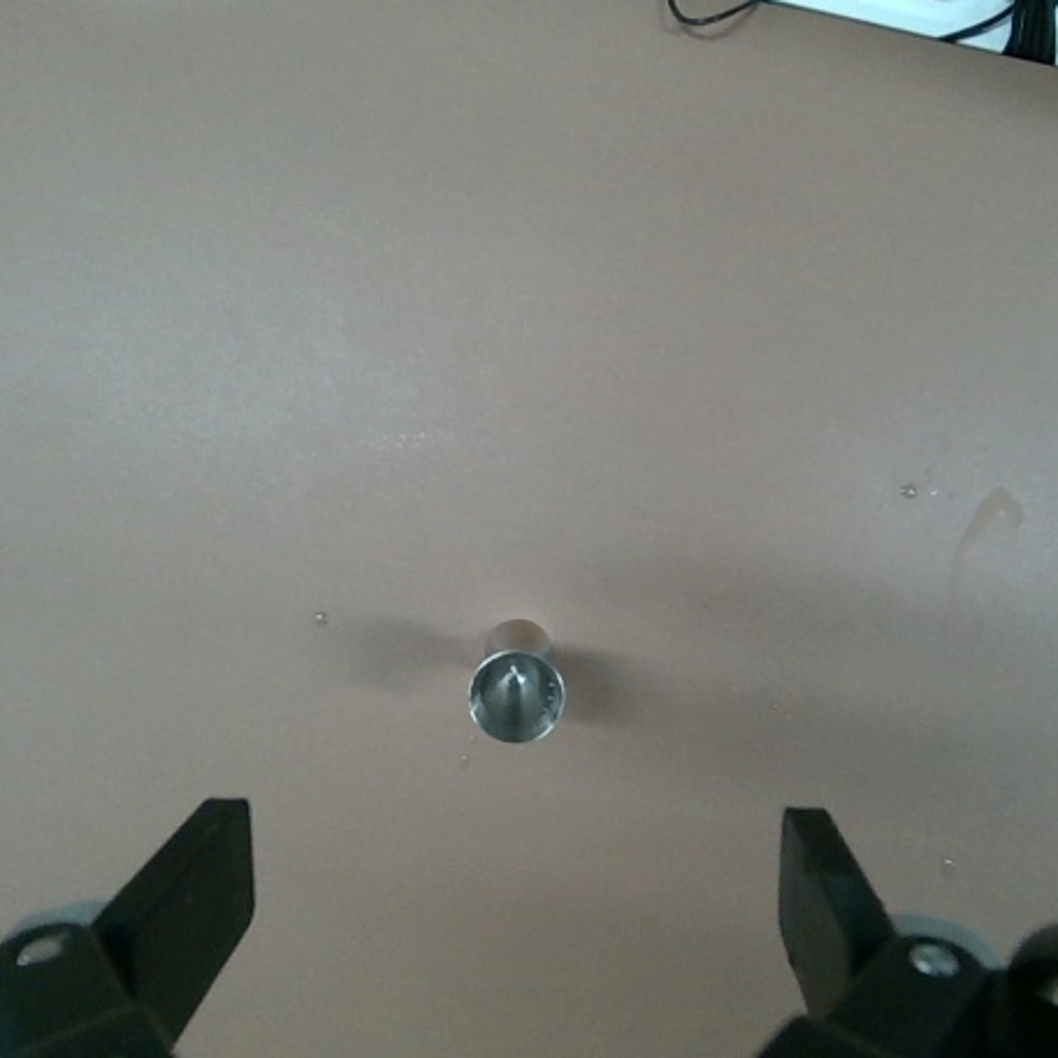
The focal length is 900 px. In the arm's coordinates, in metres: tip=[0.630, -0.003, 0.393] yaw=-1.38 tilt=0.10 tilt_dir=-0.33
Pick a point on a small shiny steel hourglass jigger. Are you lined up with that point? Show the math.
Small shiny steel hourglass jigger: at (516, 697)
Going straight down, the gripper lands at: (526, 611)
Gap right in the picture ~ -0.005 m
Gap up in the picture ~ -0.033 m
Picture right, in the arm's axes = (cos(yaw), sin(yaw)) = (cos(-1.38), sin(-1.38)) = (0.190, -0.982)
Picture up, in the arm's axes = (-sin(yaw), cos(yaw)) = (0.982, 0.190)
Move = gap right * picture right + gap up * picture up = -0.005 * (0.190, -0.982) + (-0.033) * (0.982, 0.190) = (-0.033, -0.001) m
Goal = tip + move = (0.630, -0.003) + (-0.033, -0.001) = (0.597, -0.004) m
Distance to move = sqrt((-0.033)**2 + (-0.001)**2) = 0.033 m
Lined up (within 0.02 m)? 0.033 >= 0.02, so no
